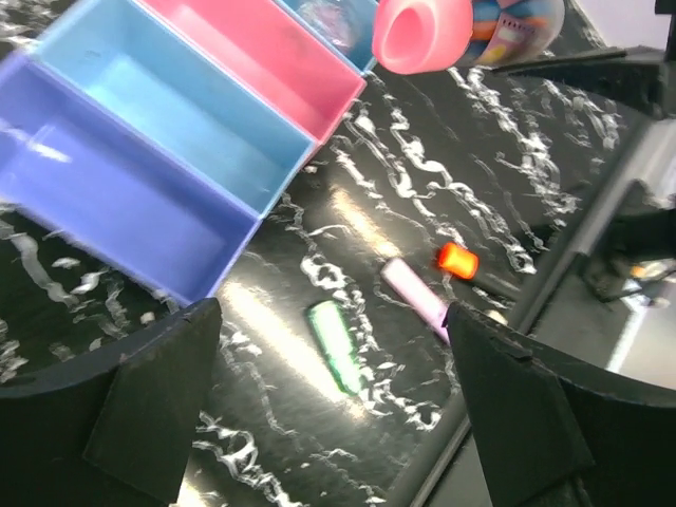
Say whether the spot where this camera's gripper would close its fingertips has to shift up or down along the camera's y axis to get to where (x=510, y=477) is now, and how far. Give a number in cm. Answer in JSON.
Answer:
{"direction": "down", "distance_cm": 3.3}

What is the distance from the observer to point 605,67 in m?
0.18

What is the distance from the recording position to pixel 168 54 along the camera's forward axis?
30.1 centimetres

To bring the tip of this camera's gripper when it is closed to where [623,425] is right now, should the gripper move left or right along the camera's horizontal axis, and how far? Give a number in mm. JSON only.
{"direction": "right", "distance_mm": 43}

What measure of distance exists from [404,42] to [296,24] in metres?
0.16

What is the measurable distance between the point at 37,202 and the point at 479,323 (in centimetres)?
31.1

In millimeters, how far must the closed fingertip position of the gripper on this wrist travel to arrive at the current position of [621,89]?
161

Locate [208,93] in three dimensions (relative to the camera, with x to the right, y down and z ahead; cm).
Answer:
(-10.3, -12.8, 32.1)

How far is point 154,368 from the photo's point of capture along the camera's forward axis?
0.314 feet

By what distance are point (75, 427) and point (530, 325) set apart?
0.48 metres

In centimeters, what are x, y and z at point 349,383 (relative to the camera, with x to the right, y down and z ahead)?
(0.8, 11.0, 35.8)

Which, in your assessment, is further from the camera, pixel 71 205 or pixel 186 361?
pixel 71 205

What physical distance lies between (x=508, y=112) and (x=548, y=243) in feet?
0.55

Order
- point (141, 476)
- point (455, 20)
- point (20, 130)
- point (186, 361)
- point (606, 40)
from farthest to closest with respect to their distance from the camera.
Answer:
point (606, 40) → point (20, 130) → point (455, 20) → point (186, 361) → point (141, 476)

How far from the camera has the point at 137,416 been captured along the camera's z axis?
8.8cm

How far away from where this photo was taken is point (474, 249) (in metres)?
0.45

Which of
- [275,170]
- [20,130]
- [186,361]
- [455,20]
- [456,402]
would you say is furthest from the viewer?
[456,402]

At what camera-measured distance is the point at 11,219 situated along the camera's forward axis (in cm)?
28.6

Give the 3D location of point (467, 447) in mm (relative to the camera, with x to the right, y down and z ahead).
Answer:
(127, 189, 407)

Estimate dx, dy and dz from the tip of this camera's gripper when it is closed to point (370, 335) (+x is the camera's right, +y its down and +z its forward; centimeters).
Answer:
(3.0, 5.3, 23.4)

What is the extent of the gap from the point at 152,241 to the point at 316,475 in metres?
0.23

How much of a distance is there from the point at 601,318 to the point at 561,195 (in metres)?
0.16

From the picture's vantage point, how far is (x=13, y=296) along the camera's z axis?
0.28 metres

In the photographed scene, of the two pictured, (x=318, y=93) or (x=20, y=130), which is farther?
(x=318, y=93)

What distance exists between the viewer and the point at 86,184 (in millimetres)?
303

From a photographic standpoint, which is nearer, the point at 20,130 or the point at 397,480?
the point at 20,130

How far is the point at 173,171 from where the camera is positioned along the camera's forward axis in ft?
0.94
